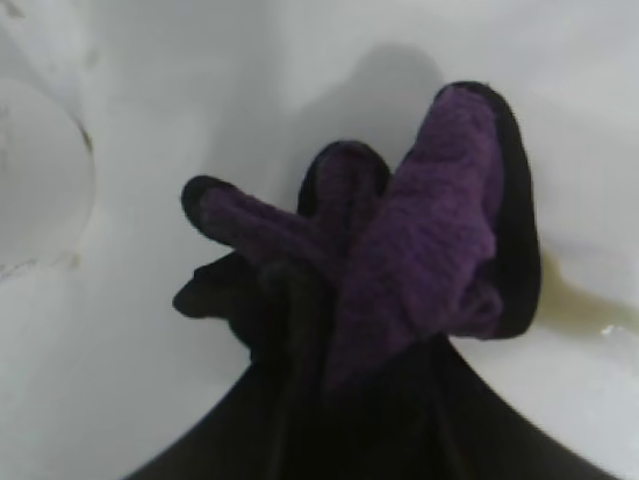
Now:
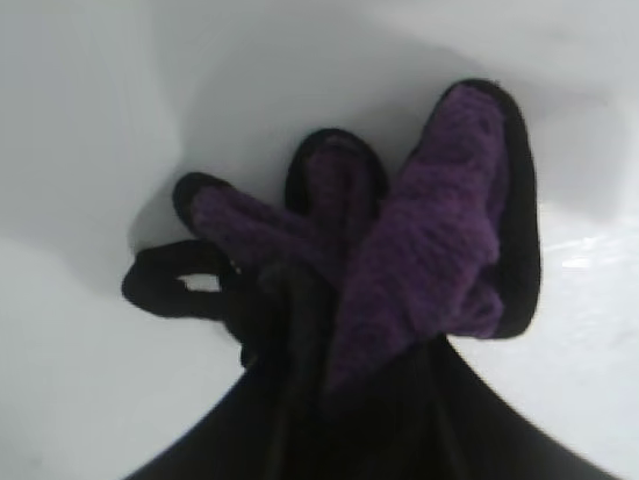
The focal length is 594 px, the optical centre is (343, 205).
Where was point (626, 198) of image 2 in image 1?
out of view
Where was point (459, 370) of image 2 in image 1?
on the gripper
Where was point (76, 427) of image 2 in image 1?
out of view
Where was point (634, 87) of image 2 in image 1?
out of view
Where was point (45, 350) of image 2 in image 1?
out of view
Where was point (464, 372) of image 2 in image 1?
on the gripper
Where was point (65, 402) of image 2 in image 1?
out of view
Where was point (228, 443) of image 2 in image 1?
on the gripper
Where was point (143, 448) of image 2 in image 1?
out of view
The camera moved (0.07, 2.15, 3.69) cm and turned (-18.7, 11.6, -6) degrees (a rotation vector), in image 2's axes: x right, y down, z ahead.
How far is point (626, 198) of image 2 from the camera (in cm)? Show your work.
In image 1: out of view, so can't triangulate
Estimated depth ≈ 12.8 cm
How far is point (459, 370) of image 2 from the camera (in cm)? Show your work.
In image 1: it moves with the camera, so can't triangulate
Estimated depth ≈ 9.3 cm
